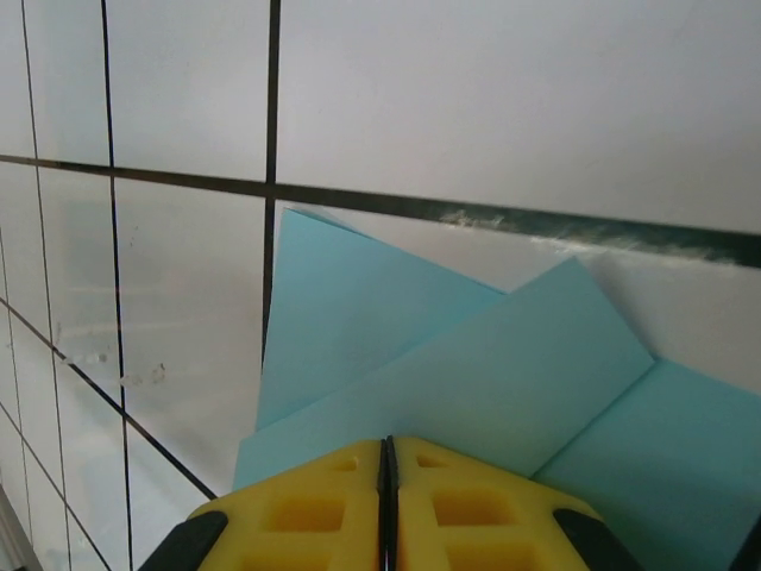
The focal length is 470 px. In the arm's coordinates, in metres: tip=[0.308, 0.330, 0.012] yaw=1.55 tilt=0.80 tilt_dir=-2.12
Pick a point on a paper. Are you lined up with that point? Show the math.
Paper: at (477, 369)
Going straight down, the gripper lands at: (399, 459)
Gap right in the image ≈ 0.020 m
Gap up in the image ≈ 0.021 m
Image right, in the arm's axes = (cos(yaw), sin(yaw)) = (cos(1.55), sin(1.55)) = (0.021, 1.000)
Image up, in the arm's axes = (-sin(yaw), cos(yaw)) = (-1.000, 0.021)
Move = gap right · image right + gap up · image up = 0.020 · (0.021, 1.000) + 0.021 · (-1.000, 0.021) = (-0.021, 0.020) m
Target = tip + move = (0.308, 0.330) + (-0.021, 0.020) = (0.287, 0.350) m
Length of the move = √((-0.021)² + 0.020²) = 0.029 m
Lined up (within 0.02 m)? 0.029 ≥ 0.02, so no
